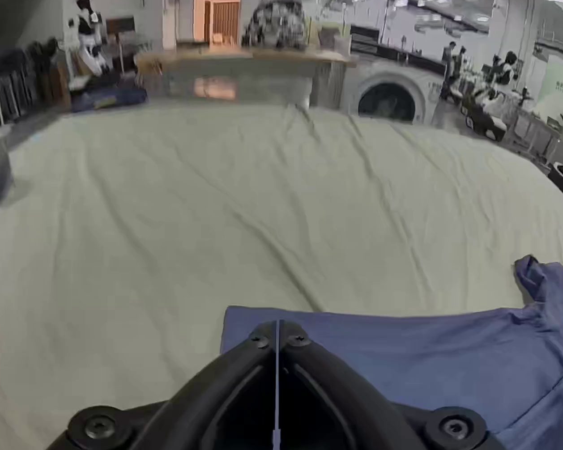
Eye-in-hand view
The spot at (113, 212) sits 30.8 cm from the camera.
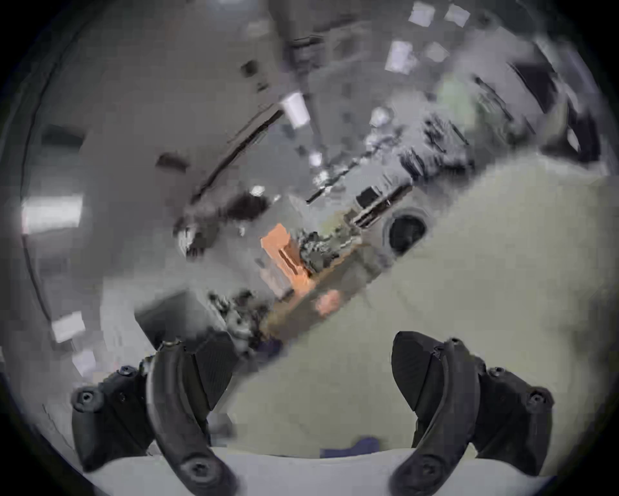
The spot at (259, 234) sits 672.1 cm from the camera.
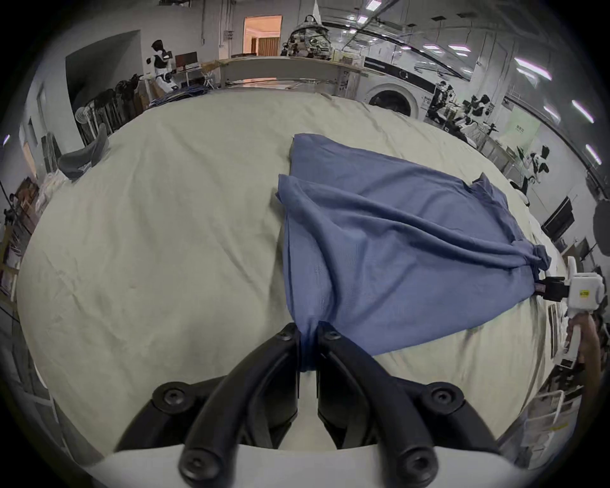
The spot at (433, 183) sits 27.2 cm from the camera.
